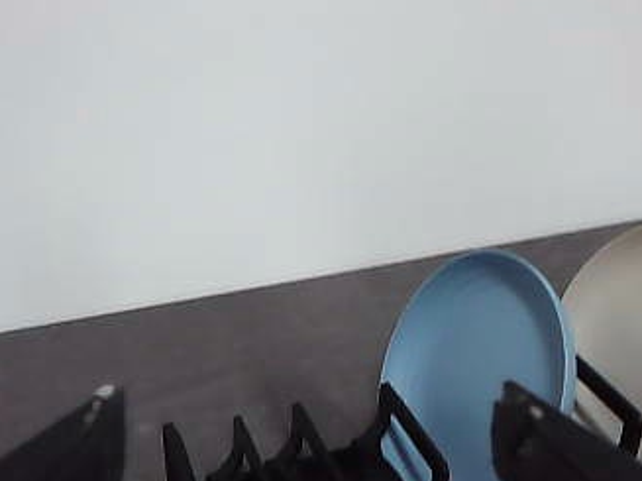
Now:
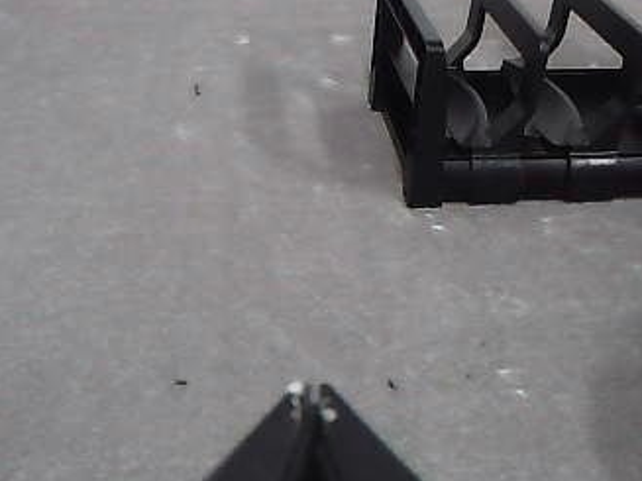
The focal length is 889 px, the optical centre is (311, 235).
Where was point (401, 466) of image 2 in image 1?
on the gripper
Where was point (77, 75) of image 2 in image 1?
out of view
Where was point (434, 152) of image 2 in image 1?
out of view
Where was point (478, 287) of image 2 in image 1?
out of view
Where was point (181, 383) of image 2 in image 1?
out of view
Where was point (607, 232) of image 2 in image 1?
out of view
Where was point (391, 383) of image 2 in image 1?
out of view
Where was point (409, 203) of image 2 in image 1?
out of view
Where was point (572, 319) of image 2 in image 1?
out of view
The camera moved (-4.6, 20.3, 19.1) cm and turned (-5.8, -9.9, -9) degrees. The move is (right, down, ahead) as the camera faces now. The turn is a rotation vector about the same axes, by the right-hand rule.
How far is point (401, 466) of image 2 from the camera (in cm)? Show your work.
Same point in image 1: it moves with the camera, so can't triangulate
Depth by eye: about 10.3 cm
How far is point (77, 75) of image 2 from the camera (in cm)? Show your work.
Same point in image 1: out of view, so can't triangulate
Depth by eye: about 51.8 cm
